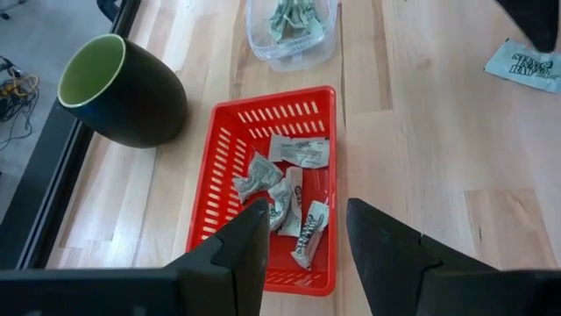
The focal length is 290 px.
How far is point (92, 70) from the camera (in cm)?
29.8
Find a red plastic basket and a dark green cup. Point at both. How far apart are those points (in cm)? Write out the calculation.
Red plastic basket: pixel (294, 114), depth ≈ 25.2 cm
Dark green cup: pixel (121, 92), depth ≈ 25.8 cm
Offset across the image ≈ 16.0 cm
Depth offset = 25.8 - 25.2 = 0.6 cm
Distance = sqrt(offset across the image^2 + depth offset^2) = sqrt(16.0^2 + 0.6^2) = 16.0 cm
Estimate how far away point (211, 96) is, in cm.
34.9
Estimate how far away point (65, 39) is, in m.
2.41
